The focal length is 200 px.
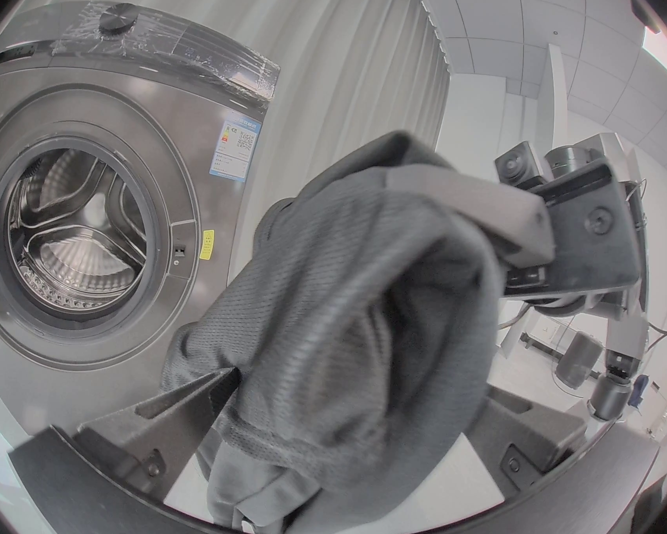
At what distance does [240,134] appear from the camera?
285mm

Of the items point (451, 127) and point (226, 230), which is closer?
point (226, 230)

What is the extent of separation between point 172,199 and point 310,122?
2.660 feet

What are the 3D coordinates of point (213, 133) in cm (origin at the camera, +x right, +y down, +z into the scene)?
(-18.5, -20.8, 25.3)

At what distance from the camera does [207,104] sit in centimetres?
22.3

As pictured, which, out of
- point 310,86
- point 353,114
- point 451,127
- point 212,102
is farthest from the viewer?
point 451,127

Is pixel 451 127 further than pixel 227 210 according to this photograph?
Yes

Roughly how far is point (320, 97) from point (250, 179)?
78.5 centimetres

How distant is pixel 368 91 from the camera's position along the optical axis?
960mm

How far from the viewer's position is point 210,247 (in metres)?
0.327

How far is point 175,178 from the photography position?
0.803 feet

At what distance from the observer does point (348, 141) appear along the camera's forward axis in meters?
1.026

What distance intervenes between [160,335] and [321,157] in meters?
0.976

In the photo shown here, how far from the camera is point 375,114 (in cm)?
108.5

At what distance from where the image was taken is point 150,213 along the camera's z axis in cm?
23.5

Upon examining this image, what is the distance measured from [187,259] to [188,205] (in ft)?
0.306

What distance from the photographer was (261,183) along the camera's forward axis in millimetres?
805

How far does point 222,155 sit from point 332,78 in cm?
89.2

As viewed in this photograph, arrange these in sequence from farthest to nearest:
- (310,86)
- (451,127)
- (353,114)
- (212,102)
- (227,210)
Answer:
(451,127) → (353,114) → (310,86) → (227,210) → (212,102)

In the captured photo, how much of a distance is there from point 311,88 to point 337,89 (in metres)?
0.149

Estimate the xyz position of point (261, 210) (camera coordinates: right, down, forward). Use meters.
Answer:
(-0.331, -0.262, 0.887)

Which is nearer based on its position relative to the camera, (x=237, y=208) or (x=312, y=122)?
(x=237, y=208)

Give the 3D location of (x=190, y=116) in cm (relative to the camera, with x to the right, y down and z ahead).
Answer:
(-20.8, -22.1, 21.6)
